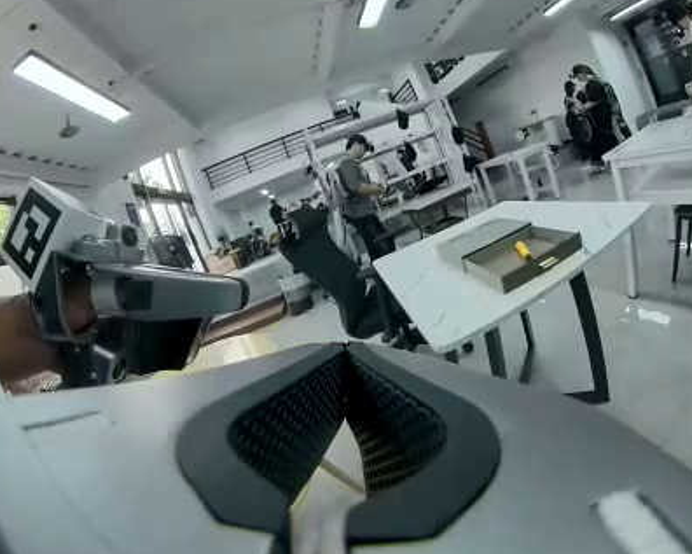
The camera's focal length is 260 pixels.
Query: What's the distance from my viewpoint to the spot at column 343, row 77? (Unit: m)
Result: approximately 3.106 metres
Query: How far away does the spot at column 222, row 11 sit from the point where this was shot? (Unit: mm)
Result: approximately 1378 millimetres
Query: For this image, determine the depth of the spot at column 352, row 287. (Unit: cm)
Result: approximately 152.9 centimetres
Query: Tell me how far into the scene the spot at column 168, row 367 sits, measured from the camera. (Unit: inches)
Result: approximately 8.4 inches
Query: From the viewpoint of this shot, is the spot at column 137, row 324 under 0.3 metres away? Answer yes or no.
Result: yes
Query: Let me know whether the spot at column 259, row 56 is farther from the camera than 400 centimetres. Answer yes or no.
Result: no
